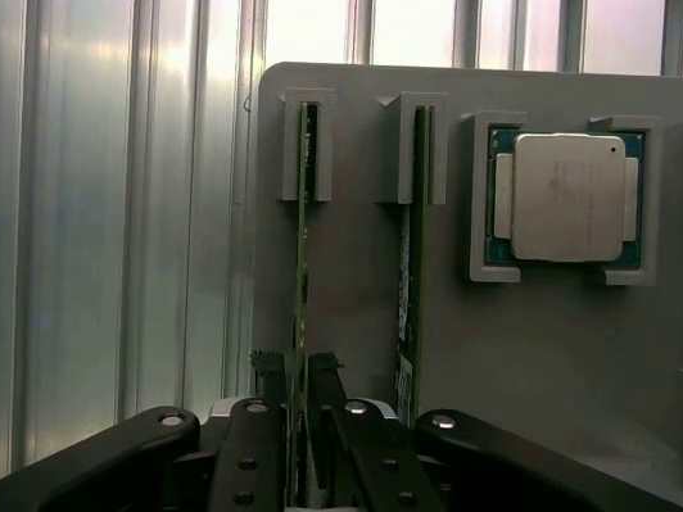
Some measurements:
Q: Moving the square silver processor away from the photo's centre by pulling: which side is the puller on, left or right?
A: right
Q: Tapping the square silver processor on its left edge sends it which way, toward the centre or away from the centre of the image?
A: away from the centre
